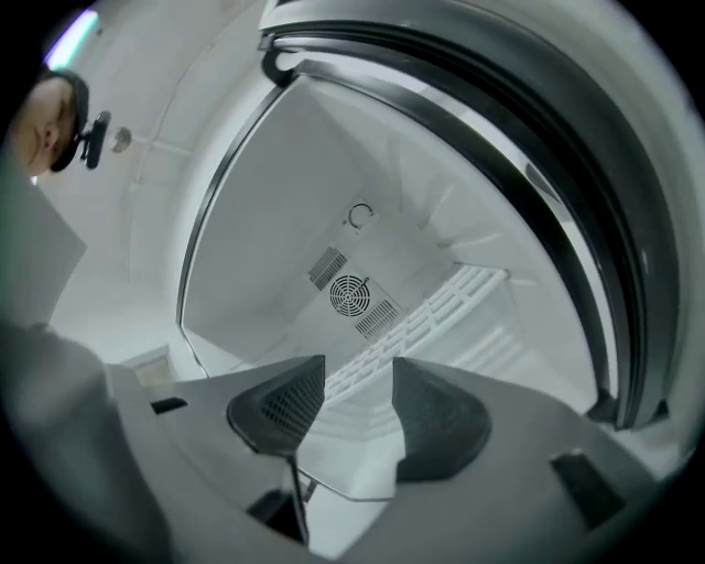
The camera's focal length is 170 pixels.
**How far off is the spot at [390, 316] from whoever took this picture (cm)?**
31.1

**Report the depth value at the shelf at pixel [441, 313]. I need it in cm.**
14.8

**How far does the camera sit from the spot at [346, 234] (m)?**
0.312

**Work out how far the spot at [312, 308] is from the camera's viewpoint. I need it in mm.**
361

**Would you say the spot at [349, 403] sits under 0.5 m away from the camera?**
Yes

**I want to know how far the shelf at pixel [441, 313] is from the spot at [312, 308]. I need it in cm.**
28.0

